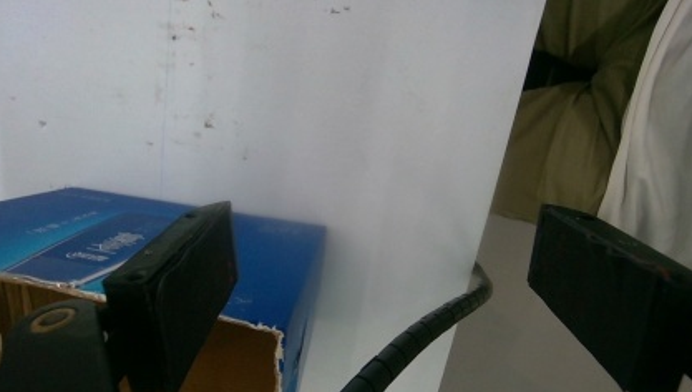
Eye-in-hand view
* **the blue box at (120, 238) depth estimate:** 9.4 inches
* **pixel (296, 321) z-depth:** 8.3 inches
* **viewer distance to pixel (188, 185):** 13.0 inches
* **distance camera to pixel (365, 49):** 11.6 inches
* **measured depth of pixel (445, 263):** 13.1 inches
